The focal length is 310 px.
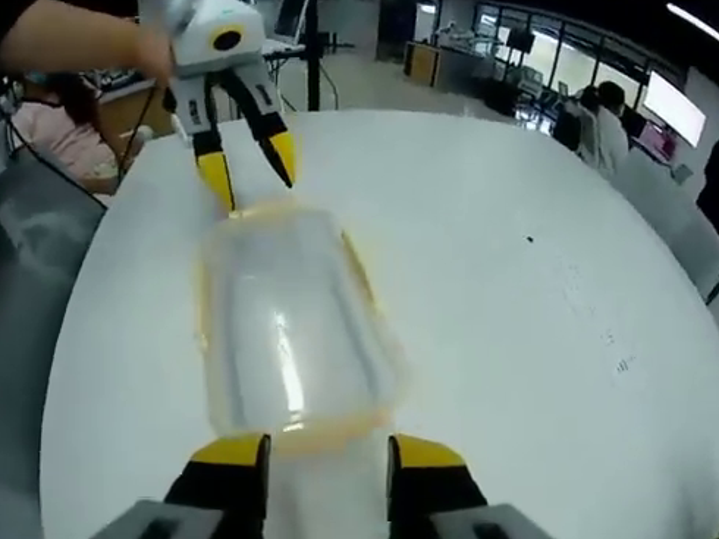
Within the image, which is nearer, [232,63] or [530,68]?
[232,63]

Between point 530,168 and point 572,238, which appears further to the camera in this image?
point 530,168

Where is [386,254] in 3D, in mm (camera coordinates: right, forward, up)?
(29, 327, 16)

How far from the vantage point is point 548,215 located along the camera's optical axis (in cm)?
44.8

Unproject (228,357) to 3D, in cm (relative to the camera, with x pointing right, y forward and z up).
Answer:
(-10.5, 22.5, -7.1)

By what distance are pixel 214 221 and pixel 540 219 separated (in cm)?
47.5

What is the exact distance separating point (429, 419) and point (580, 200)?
0.595 meters

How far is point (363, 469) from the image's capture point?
18.0 cm

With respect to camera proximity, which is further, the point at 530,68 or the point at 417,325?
the point at 530,68

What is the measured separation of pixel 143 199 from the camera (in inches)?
14.55

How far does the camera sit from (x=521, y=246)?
37.3 centimetres

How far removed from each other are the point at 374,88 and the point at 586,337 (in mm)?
4276

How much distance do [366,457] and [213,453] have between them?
5.47 inches

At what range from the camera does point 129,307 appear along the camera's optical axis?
242 millimetres

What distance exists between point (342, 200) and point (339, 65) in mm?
5844

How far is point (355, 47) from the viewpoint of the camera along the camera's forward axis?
4940 mm

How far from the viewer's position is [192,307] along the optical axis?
9.97 inches

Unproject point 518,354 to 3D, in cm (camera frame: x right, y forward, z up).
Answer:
(15.3, 25.7, -7.7)

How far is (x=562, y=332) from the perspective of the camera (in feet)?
0.920

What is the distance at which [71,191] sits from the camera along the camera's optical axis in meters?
0.301

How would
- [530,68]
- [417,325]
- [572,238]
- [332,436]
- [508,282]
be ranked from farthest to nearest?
[530,68]
[572,238]
[508,282]
[417,325]
[332,436]

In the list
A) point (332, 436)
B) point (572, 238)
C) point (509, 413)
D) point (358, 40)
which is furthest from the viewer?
point (358, 40)

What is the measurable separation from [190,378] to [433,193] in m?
0.381
